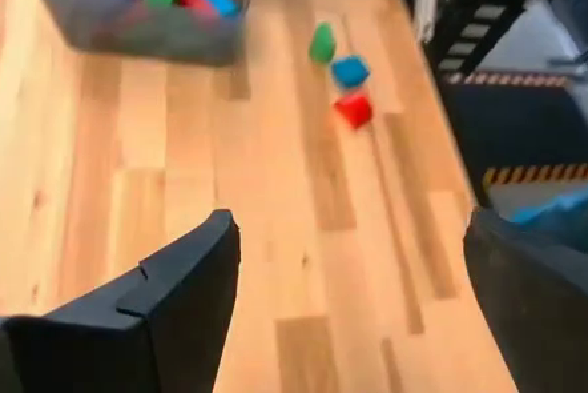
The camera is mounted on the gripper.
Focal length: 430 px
approach-axis distance from fingertips to the green block at x=323, y=44: 0.413 m
forward distance from the fingertips along the approach axis to the blue block at x=350, y=71: 0.397 m
